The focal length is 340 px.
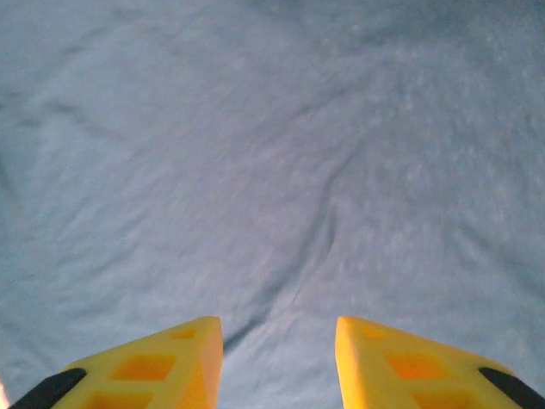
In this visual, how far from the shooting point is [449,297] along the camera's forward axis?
19.8 cm

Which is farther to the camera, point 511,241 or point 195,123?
point 195,123

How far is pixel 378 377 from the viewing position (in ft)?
0.197

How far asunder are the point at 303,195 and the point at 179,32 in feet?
0.464

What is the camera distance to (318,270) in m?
0.228

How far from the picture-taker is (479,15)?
16.5cm

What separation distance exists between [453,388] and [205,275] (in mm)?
229

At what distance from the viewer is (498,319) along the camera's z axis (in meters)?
0.189

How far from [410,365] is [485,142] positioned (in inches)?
5.84

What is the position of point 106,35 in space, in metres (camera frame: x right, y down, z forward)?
(-0.128, -0.130, 0.258)

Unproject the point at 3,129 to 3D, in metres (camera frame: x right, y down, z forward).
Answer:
(-0.265, -0.074, 0.330)

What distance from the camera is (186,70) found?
0.236 metres

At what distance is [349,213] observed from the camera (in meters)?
0.211

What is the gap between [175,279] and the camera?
0.923 feet

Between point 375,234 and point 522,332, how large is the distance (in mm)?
95

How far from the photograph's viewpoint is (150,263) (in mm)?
289

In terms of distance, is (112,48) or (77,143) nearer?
(112,48)

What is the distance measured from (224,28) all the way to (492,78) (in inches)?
6.26

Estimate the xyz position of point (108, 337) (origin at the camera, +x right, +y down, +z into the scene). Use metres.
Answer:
(-0.165, 0.134, 0.334)

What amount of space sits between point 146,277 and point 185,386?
0.254 metres

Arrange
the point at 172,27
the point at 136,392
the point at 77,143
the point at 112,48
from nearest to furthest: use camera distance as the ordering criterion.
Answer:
the point at 136,392
the point at 172,27
the point at 112,48
the point at 77,143

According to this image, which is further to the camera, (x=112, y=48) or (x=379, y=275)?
(x=112, y=48)

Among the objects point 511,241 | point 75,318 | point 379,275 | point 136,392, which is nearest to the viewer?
point 136,392
